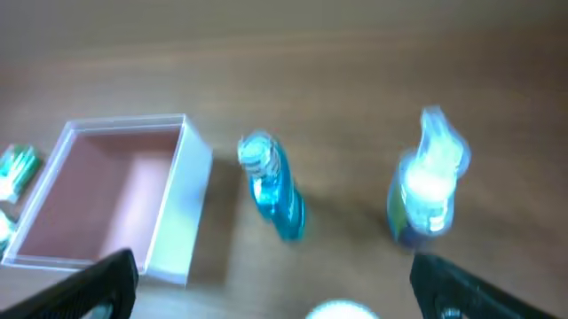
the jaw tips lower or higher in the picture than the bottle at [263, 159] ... Lower
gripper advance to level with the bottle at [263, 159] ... 141 mm
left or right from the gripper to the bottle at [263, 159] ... Left
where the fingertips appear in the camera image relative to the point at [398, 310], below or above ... Above
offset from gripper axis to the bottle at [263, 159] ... 16 mm to the left / 27 mm down
